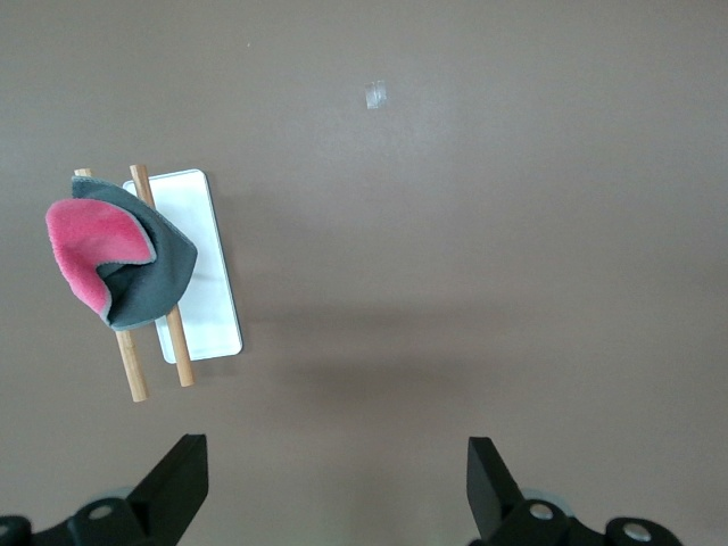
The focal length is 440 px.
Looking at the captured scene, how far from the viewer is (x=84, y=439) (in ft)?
2.011

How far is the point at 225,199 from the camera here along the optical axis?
1.797 feet

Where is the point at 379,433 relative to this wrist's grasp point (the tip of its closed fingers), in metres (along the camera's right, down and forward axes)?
(0.026, 0.147, 0.426)

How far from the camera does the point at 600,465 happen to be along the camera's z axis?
58.3 cm

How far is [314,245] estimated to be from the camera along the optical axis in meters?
0.552

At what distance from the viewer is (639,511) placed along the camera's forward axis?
59.2cm

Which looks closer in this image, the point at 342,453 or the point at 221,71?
the point at 221,71

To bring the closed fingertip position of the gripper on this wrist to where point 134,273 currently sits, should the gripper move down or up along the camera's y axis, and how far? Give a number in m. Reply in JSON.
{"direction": "up", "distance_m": 0.066}

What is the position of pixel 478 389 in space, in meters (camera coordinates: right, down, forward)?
(0.144, 0.145, 0.574)

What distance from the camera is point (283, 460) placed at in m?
0.604

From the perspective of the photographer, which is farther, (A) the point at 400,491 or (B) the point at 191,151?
(A) the point at 400,491

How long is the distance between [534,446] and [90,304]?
0.544 meters

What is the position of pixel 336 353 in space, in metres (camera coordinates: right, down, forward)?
(-0.041, 0.098, 0.574)

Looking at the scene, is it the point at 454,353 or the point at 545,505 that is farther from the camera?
the point at 454,353

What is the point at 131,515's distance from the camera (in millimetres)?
103

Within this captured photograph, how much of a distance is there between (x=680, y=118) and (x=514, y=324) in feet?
1.003

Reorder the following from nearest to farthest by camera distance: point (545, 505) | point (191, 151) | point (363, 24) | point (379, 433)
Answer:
point (545, 505)
point (363, 24)
point (191, 151)
point (379, 433)

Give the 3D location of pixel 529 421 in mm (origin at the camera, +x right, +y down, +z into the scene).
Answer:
(213, 189, 578)

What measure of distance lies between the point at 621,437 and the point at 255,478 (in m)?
0.497

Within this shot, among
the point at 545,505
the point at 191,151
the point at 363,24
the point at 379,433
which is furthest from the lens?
the point at 379,433

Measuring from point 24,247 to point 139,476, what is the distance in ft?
1.140

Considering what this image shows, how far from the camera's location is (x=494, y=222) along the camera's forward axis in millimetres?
537

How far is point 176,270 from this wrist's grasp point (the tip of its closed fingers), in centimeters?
34.4

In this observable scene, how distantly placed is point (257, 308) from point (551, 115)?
0.428m

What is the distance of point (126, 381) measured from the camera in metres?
0.595

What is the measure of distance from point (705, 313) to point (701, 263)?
0.210 feet

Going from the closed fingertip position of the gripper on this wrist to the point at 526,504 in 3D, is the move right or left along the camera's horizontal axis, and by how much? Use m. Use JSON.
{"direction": "right", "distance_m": 0.049}
